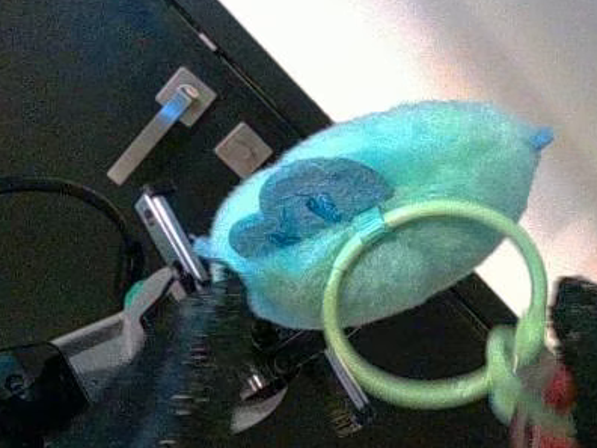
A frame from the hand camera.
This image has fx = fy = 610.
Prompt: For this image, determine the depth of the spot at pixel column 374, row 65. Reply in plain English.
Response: The distance between the lens and the spot at pixel column 374, row 65 is 779 millimetres.

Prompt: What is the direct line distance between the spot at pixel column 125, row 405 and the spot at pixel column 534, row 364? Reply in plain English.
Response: The direct distance between the spot at pixel column 125, row 405 and the spot at pixel column 534, row 364 works out to 75 millimetres.

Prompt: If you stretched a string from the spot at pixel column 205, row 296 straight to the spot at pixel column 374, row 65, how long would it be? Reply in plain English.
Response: The vector from the spot at pixel column 205, row 296 to the spot at pixel column 374, row 65 has a length of 721 millimetres.

